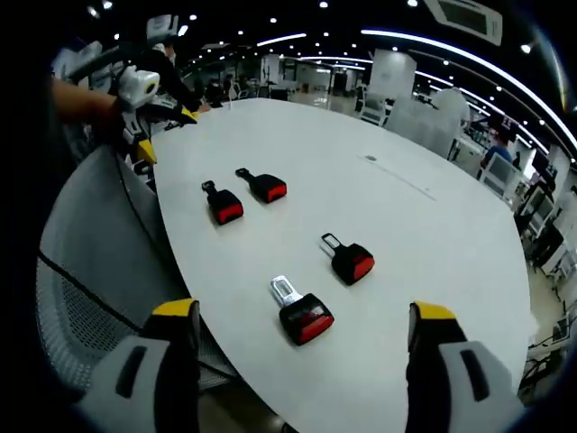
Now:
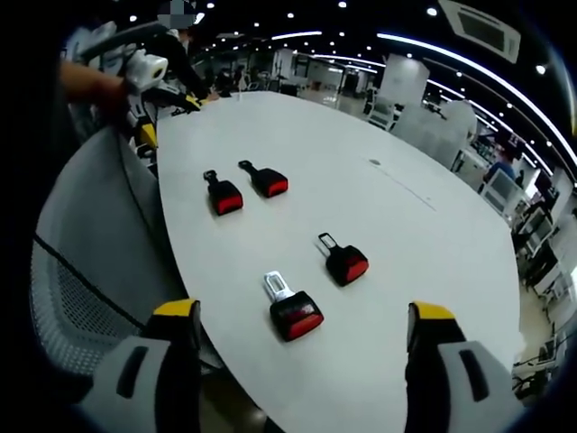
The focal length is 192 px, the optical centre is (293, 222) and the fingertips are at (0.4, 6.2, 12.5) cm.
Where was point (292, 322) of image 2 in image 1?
[302, 325]
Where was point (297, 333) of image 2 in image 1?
[308, 336]
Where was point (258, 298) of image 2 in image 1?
[266, 303]
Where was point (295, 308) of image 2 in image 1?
[304, 311]
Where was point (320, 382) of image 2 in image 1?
[334, 384]
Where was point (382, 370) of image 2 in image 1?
[393, 367]
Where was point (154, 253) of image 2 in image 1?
[159, 267]
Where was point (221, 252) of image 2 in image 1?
[225, 260]
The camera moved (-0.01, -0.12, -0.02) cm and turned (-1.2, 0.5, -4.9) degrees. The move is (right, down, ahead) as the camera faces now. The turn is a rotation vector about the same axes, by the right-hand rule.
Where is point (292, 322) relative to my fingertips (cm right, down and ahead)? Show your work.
In image 1: (302, 325)
Lens distortion: small
Without the rotation = (302, 325) rotated by (1.2, -0.5, 4.9) degrees = (292, 320)
Shift in y = 320 - 322 = -2 px, too small to triangulate
Depth: about 18.6 cm
Right of the camera: about -0.2 cm
Down from the camera: about 10.7 cm
From the fingertips = (right, down, depth) - fingertips = (-0.2, 10.7, 18.6) - (0.4, 6.2, 12.5) = (-0.6, 4.5, 6.1) cm
Between the fingers? no
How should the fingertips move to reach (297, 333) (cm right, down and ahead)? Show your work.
In image 1: (308, 336)
Lens distortion: too large to triangulate
Depth: about 18.5 cm
Right of the camera: about 0.4 cm
Down from the camera: about 12.1 cm
From the fingertips = (right, down, depth) - fingertips = (0.4, 12.1, 18.5) - (0.4, 6.2, 12.5) = (0.0, 5.9, 6.0) cm
Between the fingers? no
